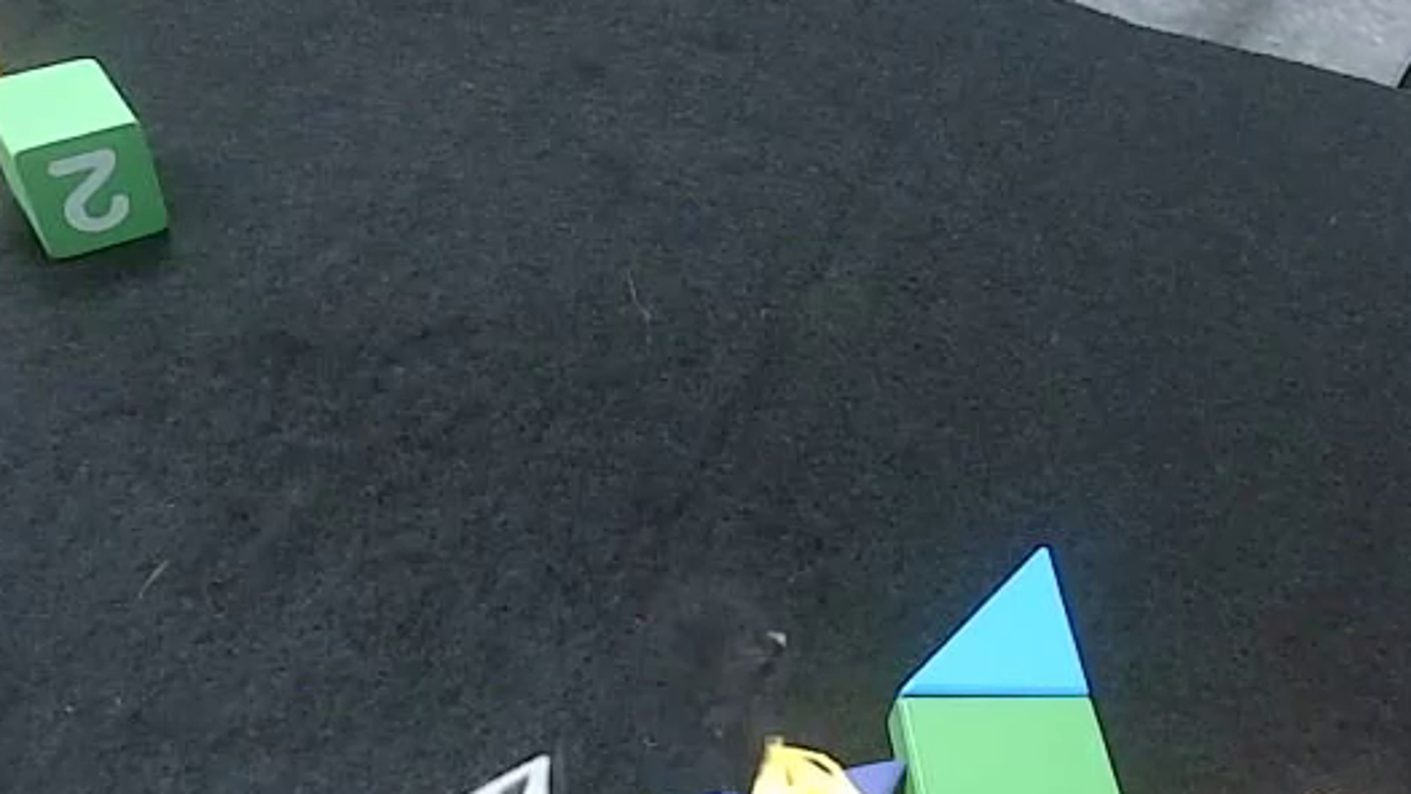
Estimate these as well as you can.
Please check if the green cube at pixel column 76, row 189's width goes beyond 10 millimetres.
yep
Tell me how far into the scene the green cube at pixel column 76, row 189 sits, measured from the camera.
Looks like 262 millimetres.
